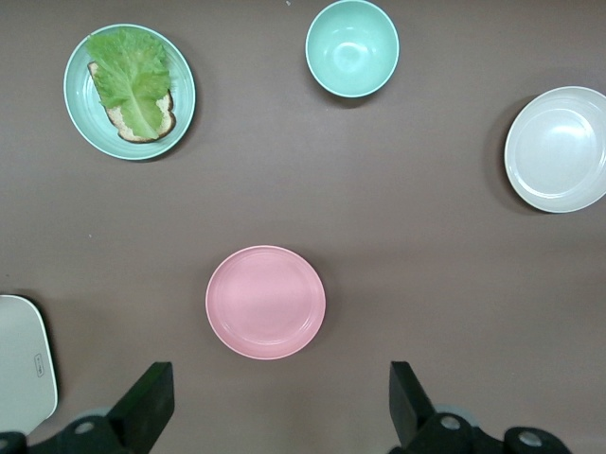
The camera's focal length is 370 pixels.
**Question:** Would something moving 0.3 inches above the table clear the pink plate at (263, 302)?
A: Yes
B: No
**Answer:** B

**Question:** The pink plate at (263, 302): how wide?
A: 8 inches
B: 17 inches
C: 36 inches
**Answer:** A

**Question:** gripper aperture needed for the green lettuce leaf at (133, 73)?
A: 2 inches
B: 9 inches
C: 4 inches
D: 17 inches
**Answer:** C

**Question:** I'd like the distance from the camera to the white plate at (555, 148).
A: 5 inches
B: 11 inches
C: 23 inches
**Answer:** C

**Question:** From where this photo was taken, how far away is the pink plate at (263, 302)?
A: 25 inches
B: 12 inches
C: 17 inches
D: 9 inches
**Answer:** A

